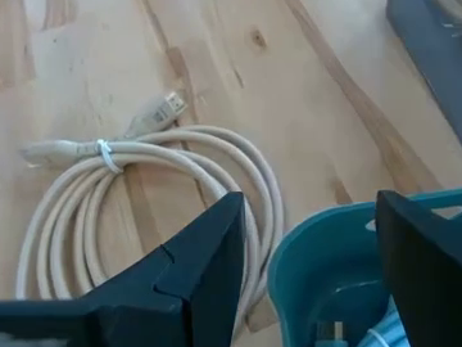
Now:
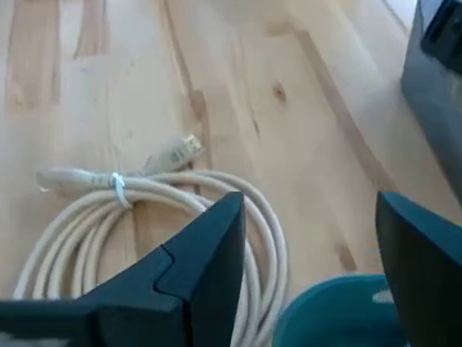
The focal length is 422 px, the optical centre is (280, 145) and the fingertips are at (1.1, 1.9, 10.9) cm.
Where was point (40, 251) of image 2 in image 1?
[37, 225]
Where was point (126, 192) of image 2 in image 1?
[114, 157]
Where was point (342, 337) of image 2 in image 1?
[341, 269]
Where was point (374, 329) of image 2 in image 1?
[372, 257]
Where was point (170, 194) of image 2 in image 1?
[158, 154]
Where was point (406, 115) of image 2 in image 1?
[391, 44]
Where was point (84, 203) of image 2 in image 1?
[73, 173]
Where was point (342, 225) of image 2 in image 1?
[335, 163]
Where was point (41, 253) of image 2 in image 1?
[39, 228]
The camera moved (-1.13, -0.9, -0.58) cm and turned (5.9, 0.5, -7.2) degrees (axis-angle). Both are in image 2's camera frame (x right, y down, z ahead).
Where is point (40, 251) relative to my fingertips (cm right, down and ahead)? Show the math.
Match in image 1: (37, 225)
Lens distortion: small
Without the rotation = (37, 225) rotated by (-5.9, -0.5, 7.2) degrees = (16, 239)
Shift in x = 16 - 40 = -24 px
Pixels from centre = 16 - 280 = -264 px
Depth = (focal length · move right - pixels from centre · move ahead) / shift = (422 · (-1.13) - (-264) · (-0.58)) / (-24) = (-476.86 - 153.12) / (-24) = -629.98 / (-24) = 26.2 cm
Right of the camera ≈ -15.1 cm
Down from the camera ≈ 6.7 cm
Offset = (right, down, depth) - fingertips = (-15.1, 6.7, 26.2) - (1.1, 1.9, 10.9) = (-16.2, 4.8, 15.3) cm
Between the fingers? no
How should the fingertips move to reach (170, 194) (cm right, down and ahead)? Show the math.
Match in image 1: (158, 154)
Lens distortion: small
Without the rotation = (158, 154) rotated by (-5.9, -0.5, 7.2) degrees = (150, 182)
Shift in x = 150 - 170 = -20 px
Pixels from centre = 150 - 280 = -130 px
Depth = (focal length · move right - pixels from centre · move ahead) / shift = (422 · (-1.13) - (-130) · (-0.58)) / (-20) = (-476.86 - 75.4) / (-20) = -552.26 / (-20) = 27.6 cm
Right of the camera = (x - centre x) · depth / focal length = (170 - 280) · 27.6 / 422 = -7.2 cm
Down from the camera = (y - centre y) · depth / focal length = (194 - 145) · 27.6 / 422 = 3.2 cm
Offset = (right, down, depth) - fingertips = (-7.2, 3.2, 27.6) - (1.1, 1.9, 10.9) = (-8.3, 1.3, 16.7) cm
Between the fingers? no
